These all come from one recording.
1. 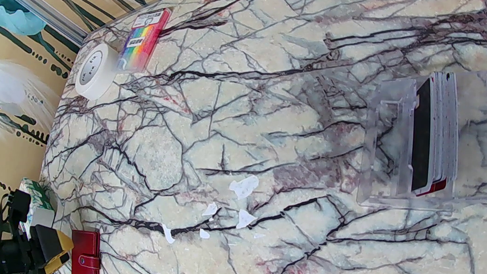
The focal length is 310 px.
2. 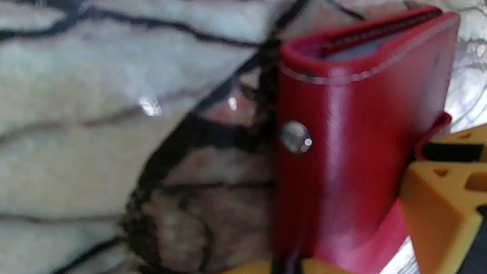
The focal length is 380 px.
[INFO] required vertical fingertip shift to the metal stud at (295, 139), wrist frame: Up by 4 cm.
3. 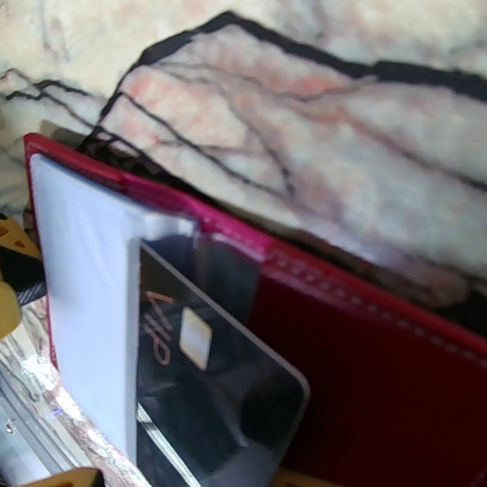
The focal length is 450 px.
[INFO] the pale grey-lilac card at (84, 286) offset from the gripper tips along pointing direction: 5 cm.
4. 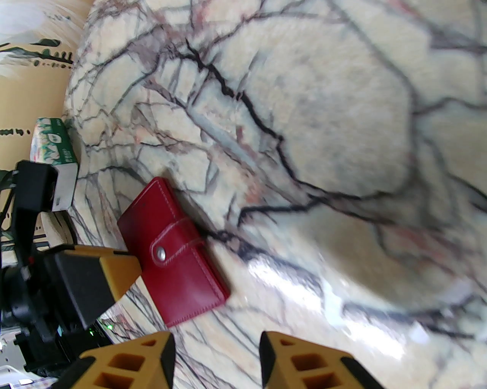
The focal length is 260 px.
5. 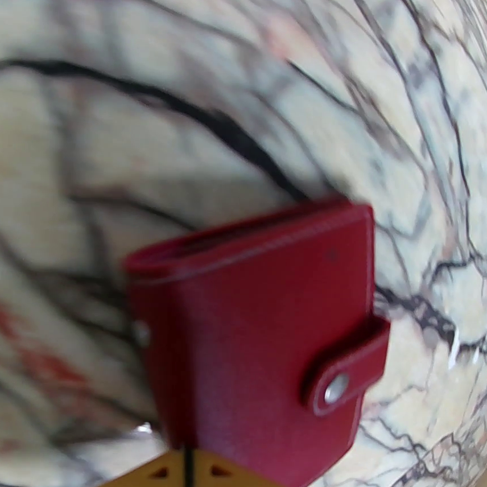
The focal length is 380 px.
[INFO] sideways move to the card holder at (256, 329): Right by 2 cm.
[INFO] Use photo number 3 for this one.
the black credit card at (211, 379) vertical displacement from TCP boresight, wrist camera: Up by 2 cm.
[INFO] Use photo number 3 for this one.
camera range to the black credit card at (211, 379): 8 cm.
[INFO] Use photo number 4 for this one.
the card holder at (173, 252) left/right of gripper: Left.
